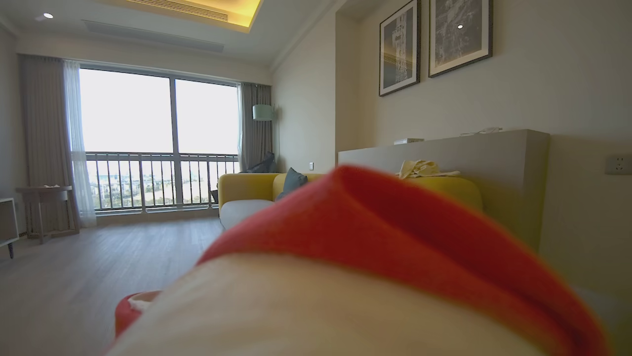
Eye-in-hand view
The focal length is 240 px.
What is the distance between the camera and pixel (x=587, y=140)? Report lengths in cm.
91.9 centimeters
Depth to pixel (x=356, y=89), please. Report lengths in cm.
226.0 centimeters
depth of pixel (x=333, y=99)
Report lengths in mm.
2206 millimeters
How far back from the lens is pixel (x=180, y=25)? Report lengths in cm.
261.8 centimeters
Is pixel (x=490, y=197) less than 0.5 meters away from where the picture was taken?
no
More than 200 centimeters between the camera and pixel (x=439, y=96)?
no
